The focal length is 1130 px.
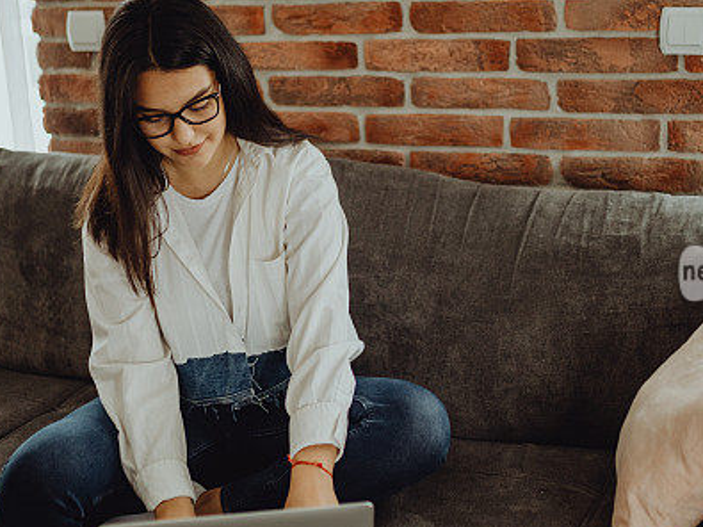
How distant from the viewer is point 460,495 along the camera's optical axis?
1.75 meters

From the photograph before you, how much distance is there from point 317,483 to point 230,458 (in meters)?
0.24

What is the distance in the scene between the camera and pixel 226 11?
2.46 meters

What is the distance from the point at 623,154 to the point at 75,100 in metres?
1.29

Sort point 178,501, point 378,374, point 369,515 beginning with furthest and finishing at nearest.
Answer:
1. point 378,374
2. point 178,501
3. point 369,515

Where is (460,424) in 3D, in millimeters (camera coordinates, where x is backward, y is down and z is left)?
(-1972, 281, -189)

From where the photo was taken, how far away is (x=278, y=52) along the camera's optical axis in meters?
2.43

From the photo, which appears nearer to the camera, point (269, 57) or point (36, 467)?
point (36, 467)

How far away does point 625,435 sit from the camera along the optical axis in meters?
1.64

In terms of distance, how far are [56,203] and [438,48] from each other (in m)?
0.83

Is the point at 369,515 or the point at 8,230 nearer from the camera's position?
the point at 369,515

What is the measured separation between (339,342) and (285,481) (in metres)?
0.22

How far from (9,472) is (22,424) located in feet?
1.66

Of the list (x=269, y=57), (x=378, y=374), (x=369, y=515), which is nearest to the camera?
(x=369, y=515)

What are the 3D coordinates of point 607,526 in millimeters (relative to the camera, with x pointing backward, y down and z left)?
(-1640, 382, -373)

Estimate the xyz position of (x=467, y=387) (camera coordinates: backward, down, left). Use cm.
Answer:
(-196, 21, -20)

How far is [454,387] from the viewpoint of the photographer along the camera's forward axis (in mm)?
1965

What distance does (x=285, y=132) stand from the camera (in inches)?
71.4

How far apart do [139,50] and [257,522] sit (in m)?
0.70

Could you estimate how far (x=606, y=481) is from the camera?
1.78m

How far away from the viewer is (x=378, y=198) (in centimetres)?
208

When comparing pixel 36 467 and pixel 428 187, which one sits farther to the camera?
pixel 428 187

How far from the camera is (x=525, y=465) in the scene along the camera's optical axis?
1847 millimetres
